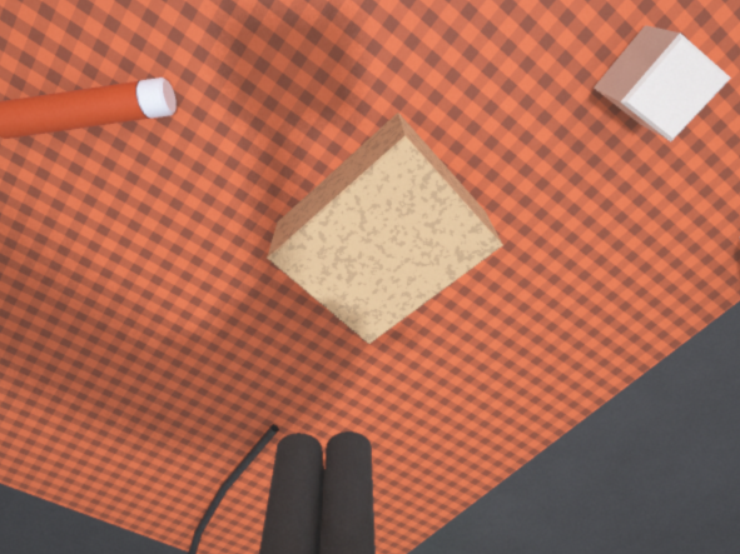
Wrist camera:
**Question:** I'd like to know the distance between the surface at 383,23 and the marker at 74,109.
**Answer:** 4.5 inches

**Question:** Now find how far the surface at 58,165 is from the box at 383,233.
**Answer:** 5.3 inches

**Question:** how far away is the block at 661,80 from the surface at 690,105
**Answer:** 0.6 inches

